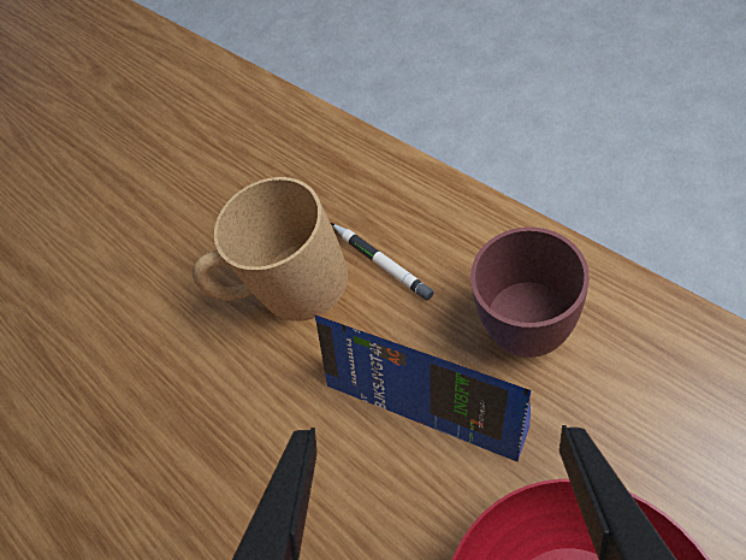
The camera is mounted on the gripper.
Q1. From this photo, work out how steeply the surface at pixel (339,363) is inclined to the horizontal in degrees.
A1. 70

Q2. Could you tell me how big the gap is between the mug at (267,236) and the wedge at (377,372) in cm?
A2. 3.6

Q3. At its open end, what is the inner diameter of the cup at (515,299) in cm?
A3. 6.3

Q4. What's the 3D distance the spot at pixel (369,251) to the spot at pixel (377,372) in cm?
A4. 11.1

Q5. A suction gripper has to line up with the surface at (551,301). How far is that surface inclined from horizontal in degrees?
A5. 0

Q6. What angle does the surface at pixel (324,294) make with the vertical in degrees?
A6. 3

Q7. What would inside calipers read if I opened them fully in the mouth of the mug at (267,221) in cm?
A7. 7.0

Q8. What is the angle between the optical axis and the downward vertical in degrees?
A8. 32

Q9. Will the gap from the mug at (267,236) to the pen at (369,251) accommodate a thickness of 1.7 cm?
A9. no

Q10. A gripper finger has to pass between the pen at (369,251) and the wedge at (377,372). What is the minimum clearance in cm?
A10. 5.8

